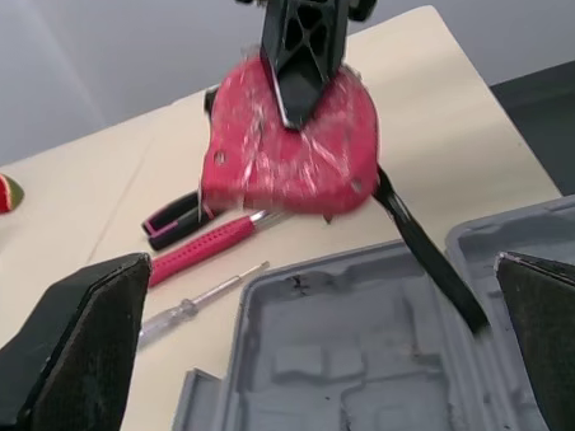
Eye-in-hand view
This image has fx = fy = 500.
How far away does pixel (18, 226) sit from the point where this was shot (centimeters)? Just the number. 59.7
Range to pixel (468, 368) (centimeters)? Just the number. 21.6
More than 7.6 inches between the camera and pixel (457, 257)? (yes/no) yes
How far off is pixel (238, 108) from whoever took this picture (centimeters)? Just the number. 16.2
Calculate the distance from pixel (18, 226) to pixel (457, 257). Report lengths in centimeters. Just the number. 53.3
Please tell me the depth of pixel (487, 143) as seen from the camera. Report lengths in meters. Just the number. 0.379
